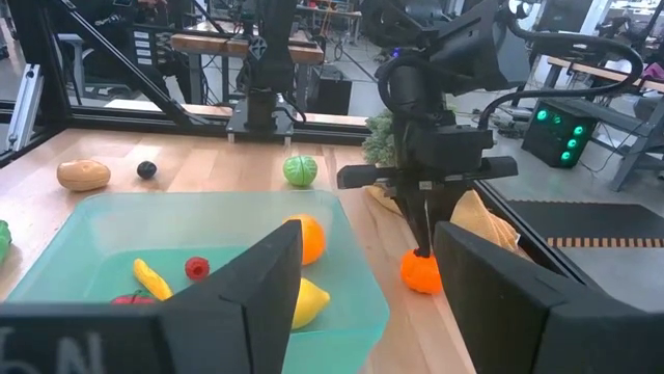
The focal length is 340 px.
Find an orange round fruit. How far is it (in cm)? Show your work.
Position in the image: (312, 229)
Edge pixels: (301, 214), (317, 258)
Apparent size = √((317 - 301)² + (258 - 214)²) = 47 px
Physical size ≈ 5.1 cm
Depth = focal length · physical size / apparent size = 340 · 5.1 / 47 = 36.9 cm
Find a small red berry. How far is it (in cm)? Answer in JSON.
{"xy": [197, 266], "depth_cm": 32.7}
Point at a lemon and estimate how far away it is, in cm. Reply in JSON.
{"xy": [312, 296], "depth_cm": 29.1}
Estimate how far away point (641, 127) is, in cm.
271.2
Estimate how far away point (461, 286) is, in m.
0.086
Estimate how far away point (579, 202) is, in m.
2.456
